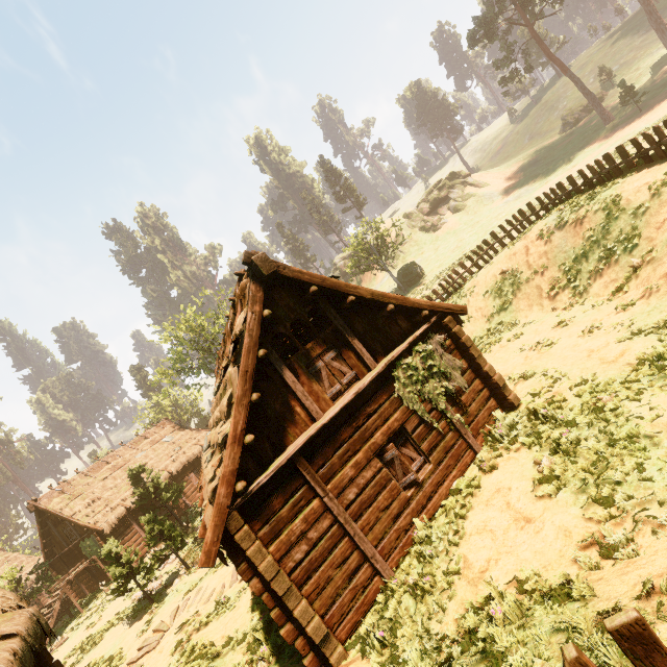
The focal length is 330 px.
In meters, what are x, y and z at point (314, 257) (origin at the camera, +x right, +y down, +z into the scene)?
(-4.13, -16.17, 71.38)

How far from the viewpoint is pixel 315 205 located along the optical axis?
71.6 metres

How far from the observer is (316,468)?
25.0 feet

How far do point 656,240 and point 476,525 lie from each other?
1098 cm

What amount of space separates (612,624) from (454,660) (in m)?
2.71

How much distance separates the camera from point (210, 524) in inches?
251

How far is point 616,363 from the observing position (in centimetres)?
866

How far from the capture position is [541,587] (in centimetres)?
455

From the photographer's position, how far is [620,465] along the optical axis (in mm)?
6039

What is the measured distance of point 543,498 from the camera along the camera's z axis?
21.6ft

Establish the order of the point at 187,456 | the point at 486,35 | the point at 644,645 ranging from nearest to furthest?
the point at 644,645
the point at 187,456
the point at 486,35

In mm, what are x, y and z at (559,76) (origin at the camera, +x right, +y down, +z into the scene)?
(48374, -55077, 71500)

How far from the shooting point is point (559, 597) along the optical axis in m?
4.21

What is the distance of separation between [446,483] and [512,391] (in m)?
3.81

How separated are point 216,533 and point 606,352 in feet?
35.5

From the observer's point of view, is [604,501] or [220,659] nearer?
[604,501]

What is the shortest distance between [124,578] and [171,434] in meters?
17.7

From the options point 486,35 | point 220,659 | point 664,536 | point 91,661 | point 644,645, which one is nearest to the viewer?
point 644,645

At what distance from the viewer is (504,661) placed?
3586 millimetres

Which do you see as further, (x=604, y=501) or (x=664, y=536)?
(x=604, y=501)

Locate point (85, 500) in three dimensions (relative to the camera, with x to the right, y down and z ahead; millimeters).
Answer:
(-17963, 12139, 24203)

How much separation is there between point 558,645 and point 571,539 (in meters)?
2.63

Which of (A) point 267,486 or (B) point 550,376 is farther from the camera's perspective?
(B) point 550,376
